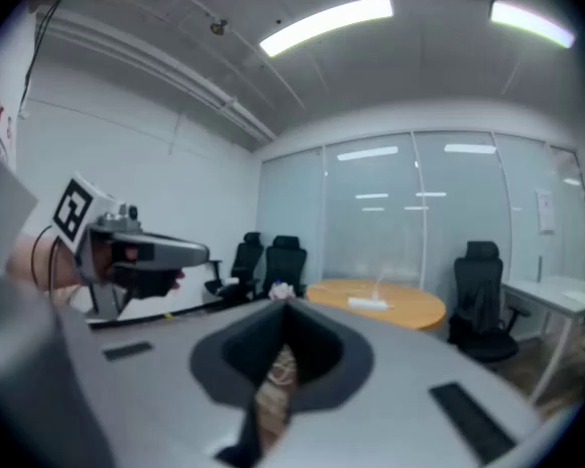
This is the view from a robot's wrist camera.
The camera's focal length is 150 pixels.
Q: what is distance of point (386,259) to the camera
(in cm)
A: 141.0
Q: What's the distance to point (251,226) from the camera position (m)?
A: 2.411
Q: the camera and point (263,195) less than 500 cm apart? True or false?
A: true
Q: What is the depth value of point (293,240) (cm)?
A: 186.0
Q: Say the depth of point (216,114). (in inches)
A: 71.2
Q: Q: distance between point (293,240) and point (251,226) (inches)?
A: 35.1
